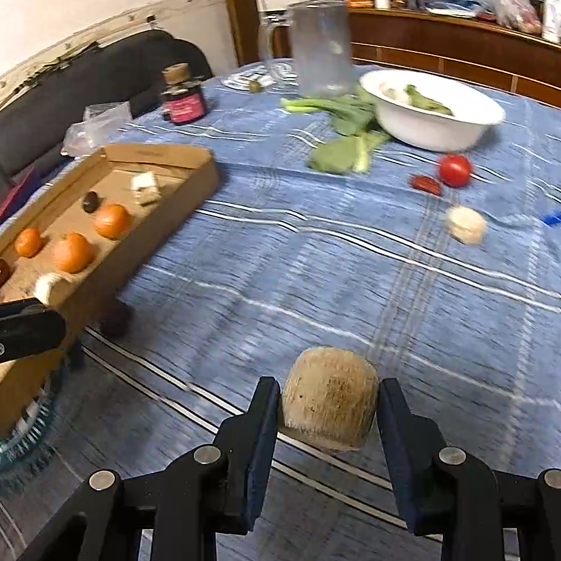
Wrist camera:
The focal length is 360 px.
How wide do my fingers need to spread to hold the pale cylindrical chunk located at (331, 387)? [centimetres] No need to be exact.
3
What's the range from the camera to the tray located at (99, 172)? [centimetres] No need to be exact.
37
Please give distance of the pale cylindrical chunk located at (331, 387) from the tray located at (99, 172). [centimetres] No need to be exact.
43
